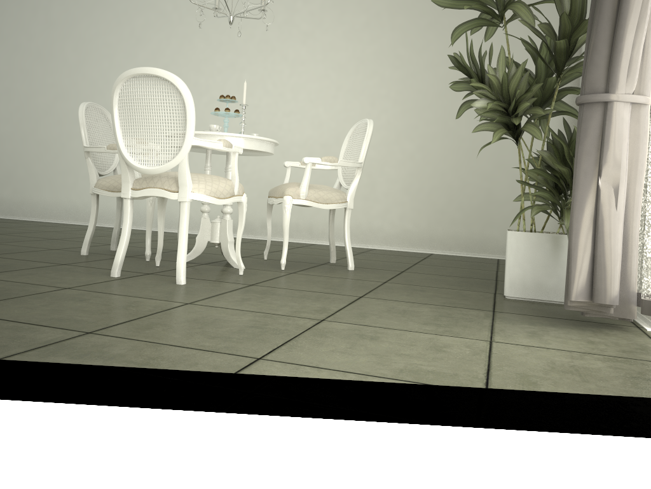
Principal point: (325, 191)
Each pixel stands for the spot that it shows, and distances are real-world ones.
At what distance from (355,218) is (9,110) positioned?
480 cm

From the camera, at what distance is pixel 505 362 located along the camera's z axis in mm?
1693

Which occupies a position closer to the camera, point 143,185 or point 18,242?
point 143,185

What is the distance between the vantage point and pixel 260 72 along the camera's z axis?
6.19 meters

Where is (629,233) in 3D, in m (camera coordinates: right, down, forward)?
(1.22, 0.17, 2.24)

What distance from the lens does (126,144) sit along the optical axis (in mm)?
2898

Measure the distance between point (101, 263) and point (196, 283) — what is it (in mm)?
893

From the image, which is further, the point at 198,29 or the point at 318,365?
the point at 198,29

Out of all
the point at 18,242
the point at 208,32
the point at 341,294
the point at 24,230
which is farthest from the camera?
the point at 208,32

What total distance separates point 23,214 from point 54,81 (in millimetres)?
1732

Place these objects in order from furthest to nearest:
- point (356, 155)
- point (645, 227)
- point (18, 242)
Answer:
point (18, 242) → point (356, 155) → point (645, 227)

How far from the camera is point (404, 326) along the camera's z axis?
211cm

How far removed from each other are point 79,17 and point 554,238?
6.34 metres

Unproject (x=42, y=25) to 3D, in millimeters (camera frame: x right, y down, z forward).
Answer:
(-3587, -2107, 7125)

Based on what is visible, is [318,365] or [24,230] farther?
[24,230]

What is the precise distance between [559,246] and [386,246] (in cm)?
290

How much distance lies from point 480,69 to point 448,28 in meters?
2.61

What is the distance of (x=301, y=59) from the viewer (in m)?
6.05

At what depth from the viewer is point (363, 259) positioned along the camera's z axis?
180 inches

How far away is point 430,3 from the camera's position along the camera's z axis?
5651mm

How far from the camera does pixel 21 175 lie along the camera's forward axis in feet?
23.4

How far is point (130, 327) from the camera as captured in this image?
1.86 meters

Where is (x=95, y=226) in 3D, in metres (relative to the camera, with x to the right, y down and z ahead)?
(-1.57, 0.24, 3.81)
